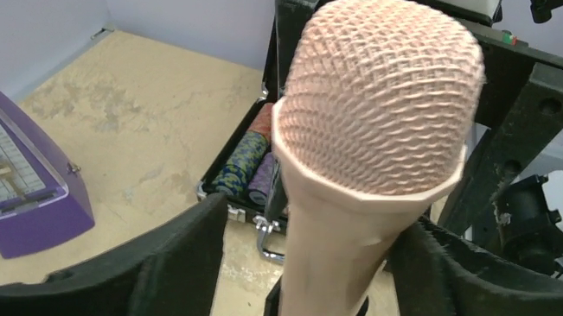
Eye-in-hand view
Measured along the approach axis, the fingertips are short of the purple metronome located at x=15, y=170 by 0.147 m.
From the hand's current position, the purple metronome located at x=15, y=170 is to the left.
